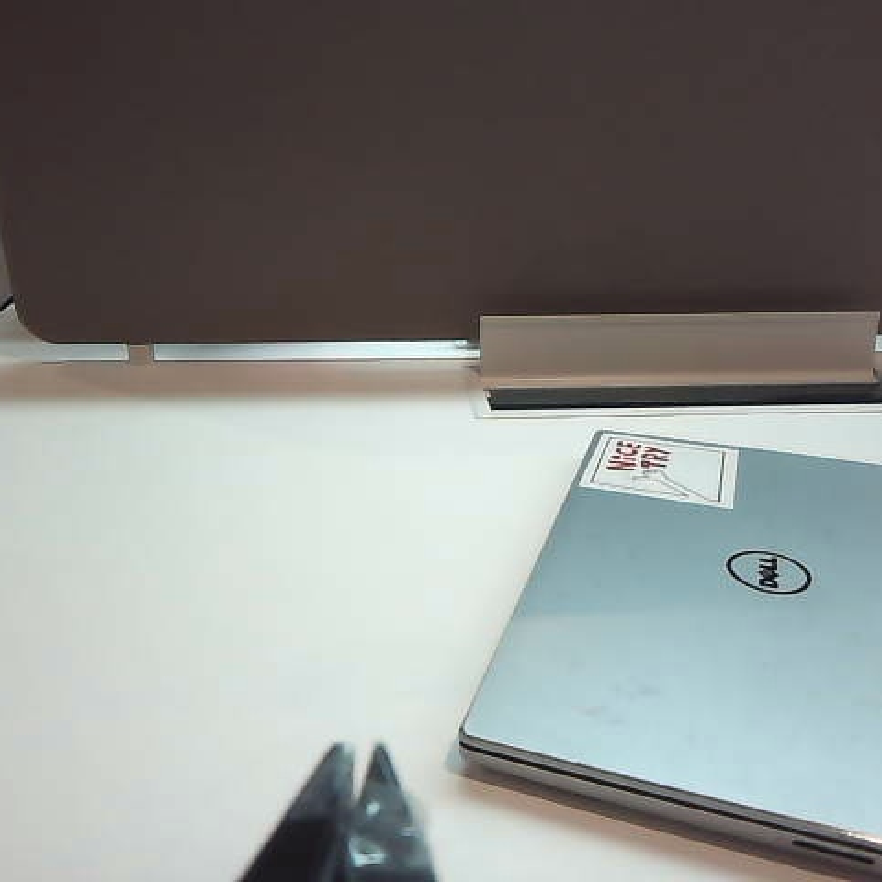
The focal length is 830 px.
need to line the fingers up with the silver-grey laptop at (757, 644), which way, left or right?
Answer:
Relative to the gripper, the silver-grey laptop at (757, 644) is on the right.
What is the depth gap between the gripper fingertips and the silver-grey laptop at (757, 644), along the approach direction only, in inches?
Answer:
The gripper's remaining advance to be level with the silver-grey laptop at (757, 644) is 8.7 inches.
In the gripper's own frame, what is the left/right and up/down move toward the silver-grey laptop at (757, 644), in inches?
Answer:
The alignment correction needed for the silver-grey laptop at (757, 644) in the gripper's own frame is 5.9 inches to the right and 7.1 inches down.
